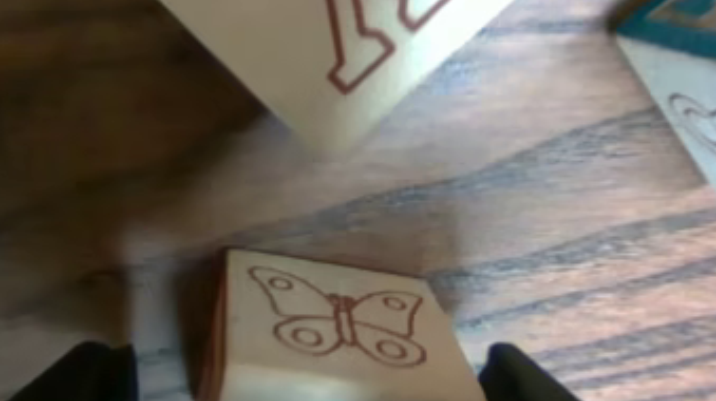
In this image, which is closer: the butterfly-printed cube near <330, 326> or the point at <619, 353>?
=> The butterfly-printed cube near <330, 326>
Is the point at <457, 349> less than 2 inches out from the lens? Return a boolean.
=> False
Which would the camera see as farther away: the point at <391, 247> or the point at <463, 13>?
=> The point at <391, 247>
